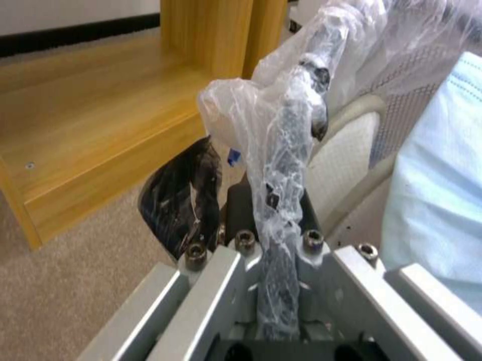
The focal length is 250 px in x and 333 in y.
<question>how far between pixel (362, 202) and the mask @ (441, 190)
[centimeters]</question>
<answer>Around 4.2 centimeters</answer>
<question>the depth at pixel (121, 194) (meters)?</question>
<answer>Around 0.578 meters</answer>
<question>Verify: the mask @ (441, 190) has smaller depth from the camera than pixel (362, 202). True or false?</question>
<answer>True</answer>
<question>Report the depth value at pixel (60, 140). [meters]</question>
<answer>Around 0.504 meters</answer>
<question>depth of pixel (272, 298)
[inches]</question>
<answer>Around 3.7 inches</answer>
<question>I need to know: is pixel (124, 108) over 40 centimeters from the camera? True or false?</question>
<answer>True</answer>
